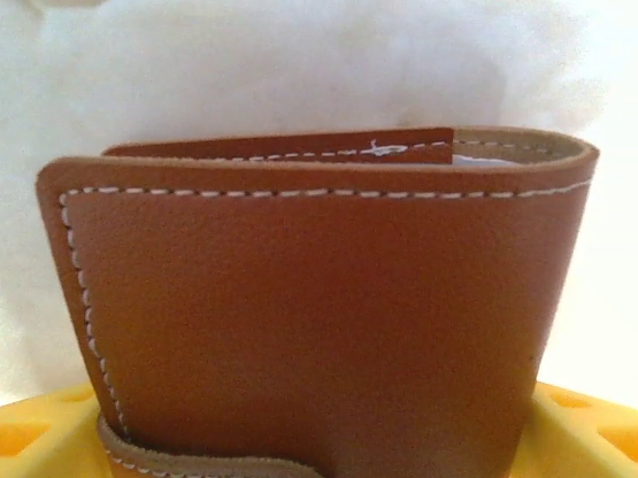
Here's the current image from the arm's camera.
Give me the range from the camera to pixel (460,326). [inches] Roughly 2.5 in from the viewpoint.
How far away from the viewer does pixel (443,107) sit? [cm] 7.5 cm.
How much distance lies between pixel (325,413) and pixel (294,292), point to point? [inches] Best guess: 0.9 in.
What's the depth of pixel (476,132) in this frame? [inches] It's 2.9 in away.
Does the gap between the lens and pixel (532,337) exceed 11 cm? No
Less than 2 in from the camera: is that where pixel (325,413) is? No
